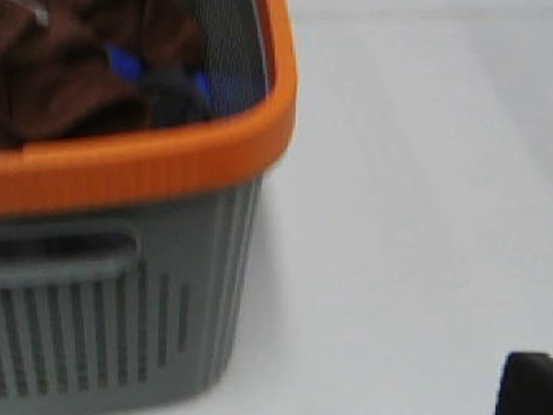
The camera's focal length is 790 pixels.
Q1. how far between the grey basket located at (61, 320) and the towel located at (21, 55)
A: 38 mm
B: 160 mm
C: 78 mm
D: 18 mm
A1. B: 160 mm

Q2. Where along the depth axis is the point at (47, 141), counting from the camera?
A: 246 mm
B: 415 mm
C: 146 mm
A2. B: 415 mm

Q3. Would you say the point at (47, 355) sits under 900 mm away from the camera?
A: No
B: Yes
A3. B: Yes

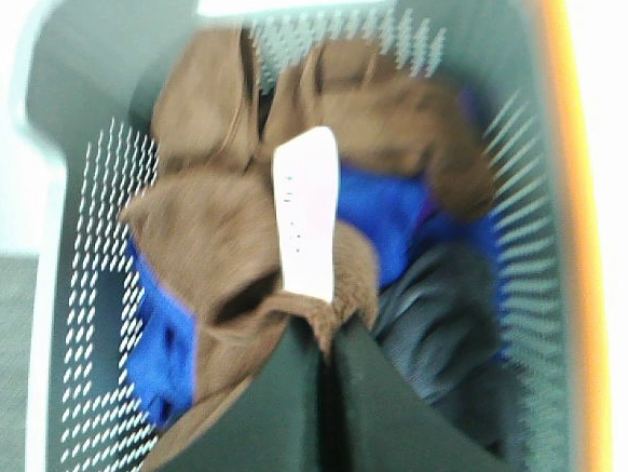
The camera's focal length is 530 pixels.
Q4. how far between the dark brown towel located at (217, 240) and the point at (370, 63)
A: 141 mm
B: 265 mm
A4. A: 141 mm

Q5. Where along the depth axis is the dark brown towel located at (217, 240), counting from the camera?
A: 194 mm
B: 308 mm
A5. B: 308 mm

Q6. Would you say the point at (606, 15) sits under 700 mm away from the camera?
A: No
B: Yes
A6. B: Yes

